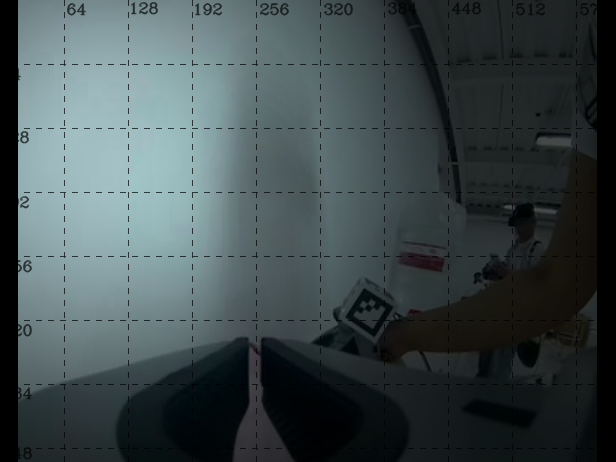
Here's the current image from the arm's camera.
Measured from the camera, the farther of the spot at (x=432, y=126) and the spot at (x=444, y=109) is the spot at (x=444, y=109).
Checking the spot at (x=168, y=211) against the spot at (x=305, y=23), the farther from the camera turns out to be the spot at (x=305, y=23).
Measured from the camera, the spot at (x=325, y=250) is 57.7 cm away.
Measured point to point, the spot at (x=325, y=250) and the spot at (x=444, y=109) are 268.9 cm apart.
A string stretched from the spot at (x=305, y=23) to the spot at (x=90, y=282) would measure 67.7 cm.
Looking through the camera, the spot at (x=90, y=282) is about 18.6 cm away.
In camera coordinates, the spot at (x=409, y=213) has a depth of 104.0 cm.
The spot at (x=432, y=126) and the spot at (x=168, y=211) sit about 221.3 cm from each other.
